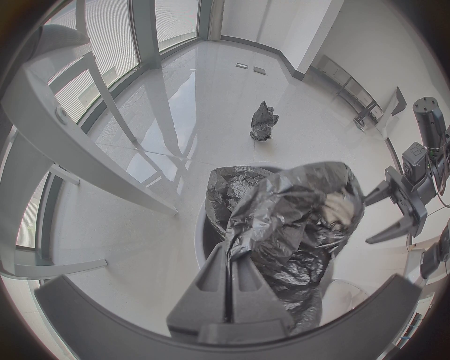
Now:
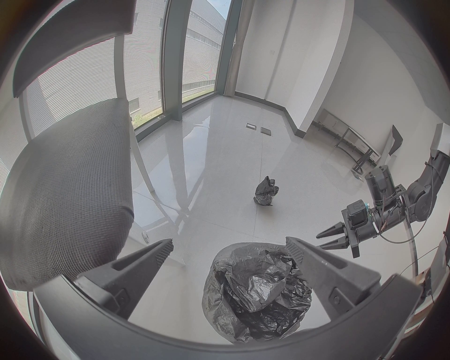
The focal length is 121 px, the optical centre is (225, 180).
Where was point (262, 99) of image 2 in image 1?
[253, 42]
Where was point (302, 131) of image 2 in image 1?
[300, 73]
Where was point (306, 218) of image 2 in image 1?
[309, 157]
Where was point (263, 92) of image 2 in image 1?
[254, 34]
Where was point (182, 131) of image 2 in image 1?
[163, 78]
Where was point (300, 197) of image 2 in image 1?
[301, 136]
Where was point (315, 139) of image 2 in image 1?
[314, 84]
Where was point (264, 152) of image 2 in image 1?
[259, 90]
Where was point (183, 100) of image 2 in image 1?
[161, 49]
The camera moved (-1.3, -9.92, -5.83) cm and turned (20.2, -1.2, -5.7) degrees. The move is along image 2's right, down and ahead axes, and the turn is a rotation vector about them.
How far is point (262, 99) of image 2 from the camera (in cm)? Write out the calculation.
Match in image 1: (253, 42)
Lens distortion: too large to triangulate
Estimated depth ≈ 215.6 cm
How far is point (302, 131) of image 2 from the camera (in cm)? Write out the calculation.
Match in image 1: (300, 73)
Lens distortion: too large to triangulate
Estimated depth ≈ 133.3 cm
